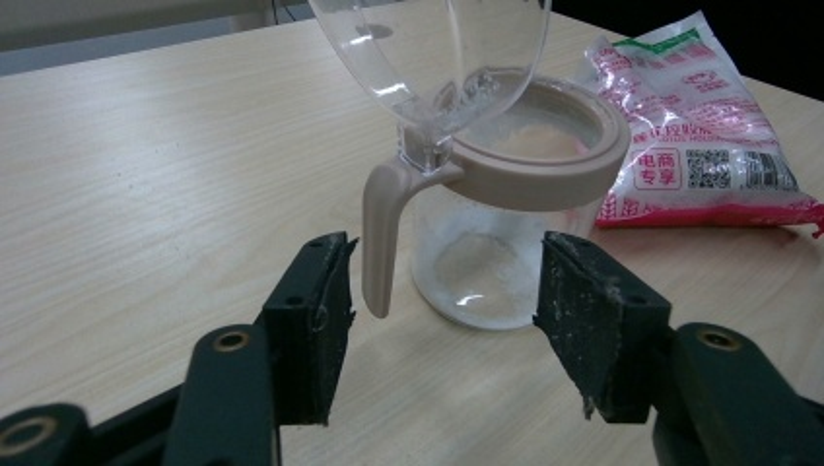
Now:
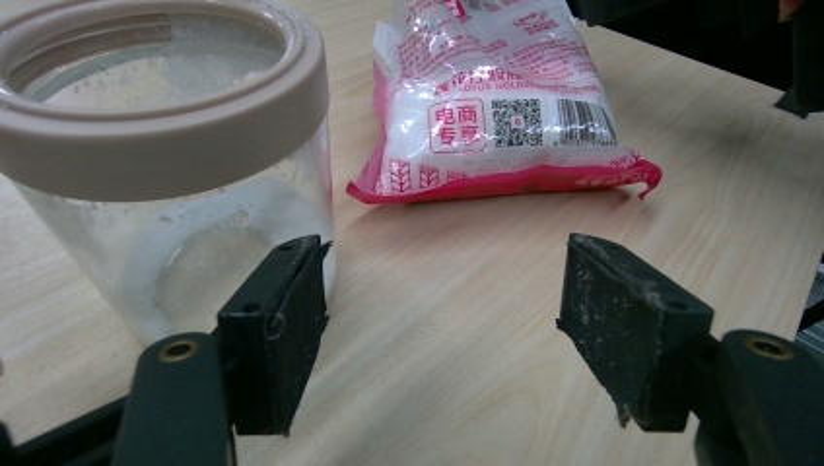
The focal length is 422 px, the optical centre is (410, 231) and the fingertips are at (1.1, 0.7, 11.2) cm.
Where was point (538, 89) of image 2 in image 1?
[726, 142]
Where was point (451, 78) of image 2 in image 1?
[649, 130]
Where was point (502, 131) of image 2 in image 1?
[695, 175]
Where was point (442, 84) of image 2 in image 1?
[639, 134]
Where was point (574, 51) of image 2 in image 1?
[748, 108]
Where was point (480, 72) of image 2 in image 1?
[675, 127]
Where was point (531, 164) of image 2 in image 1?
[717, 202]
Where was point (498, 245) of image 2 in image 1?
[684, 266]
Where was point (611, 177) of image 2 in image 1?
[786, 217]
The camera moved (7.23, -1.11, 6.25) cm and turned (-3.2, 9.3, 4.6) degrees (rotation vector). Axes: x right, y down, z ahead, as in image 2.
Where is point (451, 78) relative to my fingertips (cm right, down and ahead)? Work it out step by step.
Match in image 1: (649, 130)
Lens distortion: small
With the camera's turn undone = (649, 130) rotated by (3.2, -9.3, -4.6) degrees = (559, 98)
Shift in x = 559 - 451 = 108 px
Pixels from centre = 559 - 410 = 149 px
Depth = (focal length × move right - pixels from centre × move ahead) / shift = (422 × 7.23 - 149 × 6.25) / 108 = (3051.06 - 931.25) / 108 = 2119.81 / 108 = 19.6 cm
Right of the camera = (x - centre x) × depth / focal length = (451 - 410) × 19.6 / 422 = 1.9 cm
Down from the camera = (y - centre y) × depth / focal length = (78 - 231) × 19.6 / 422 = -7.1 cm
From the fingertips = (right, down, depth) - fingertips = (1.9, -7.1, 19.6) - (1.1, 0.7, 11.2) = (0.8, -7.8, 8.4) cm
Would closing now pinch that exact spot? no
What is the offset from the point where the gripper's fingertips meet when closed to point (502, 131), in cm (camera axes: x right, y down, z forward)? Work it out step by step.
Match in image 1: (695, 175)
Lens distortion: small
With the camera's turn undone = (695, 175) rotated by (3.2, -9.3, -4.6) degrees = (601, 138)
Shift in x = 601 - 502 = 99 px
Pixels from centre = 601 - 410 = 191 px
Depth = (focal length × move right - pixels from centre × move ahead) / shift = (422 × 7.23 - 191 × 6.25) / 99 = (3051.06 - 1193.75) / 99 = 1857.31 / 99 = 18.8 cm
Right of the camera = (x - centre x) × depth / focal length = (502 - 410) × 18.8 / 422 = 4.1 cm
Down from the camera = (y - centre y) × depth / focal length = (131 - 231) × 18.8 / 422 = -4.5 cm
From the fingertips = (right, down, depth) - fingertips = (4.1, -4.5, 18.8) - (1.1, 0.7, 11.2) = (3.0, -5.2, 7.6) cm
Would closing now pinch that exact spot? no
